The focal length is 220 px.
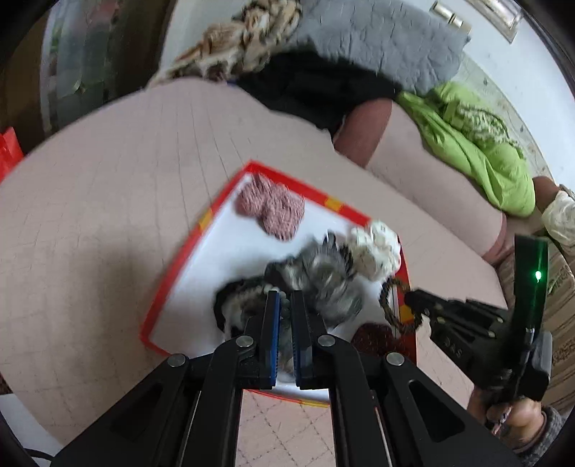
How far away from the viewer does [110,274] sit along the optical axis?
0.510ft

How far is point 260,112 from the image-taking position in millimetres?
477

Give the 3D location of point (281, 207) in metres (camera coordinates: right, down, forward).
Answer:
(-0.005, -0.038, 0.253)

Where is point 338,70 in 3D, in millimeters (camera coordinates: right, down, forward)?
(154, -494, 487)

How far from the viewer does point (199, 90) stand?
1.508 ft

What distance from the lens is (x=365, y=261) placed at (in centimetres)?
25.9

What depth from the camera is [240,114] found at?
1.440 ft

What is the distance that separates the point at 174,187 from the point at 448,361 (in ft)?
1.612

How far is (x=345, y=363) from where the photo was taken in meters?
0.064

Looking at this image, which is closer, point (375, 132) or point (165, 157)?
point (165, 157)

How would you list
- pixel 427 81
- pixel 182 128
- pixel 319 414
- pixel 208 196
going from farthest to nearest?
pixel 427 81 > pixel 182 128 > pixel 208 196 > pixel 319 414

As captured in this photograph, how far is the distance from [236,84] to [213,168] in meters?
0.446

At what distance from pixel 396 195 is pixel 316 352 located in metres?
0.550

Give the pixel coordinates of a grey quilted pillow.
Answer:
[377, 40]

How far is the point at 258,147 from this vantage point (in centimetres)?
38.7

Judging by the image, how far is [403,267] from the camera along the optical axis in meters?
0.292

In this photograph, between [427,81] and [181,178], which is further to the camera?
[427,81]

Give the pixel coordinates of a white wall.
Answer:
[532,65]

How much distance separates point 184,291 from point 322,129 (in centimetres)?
57.5
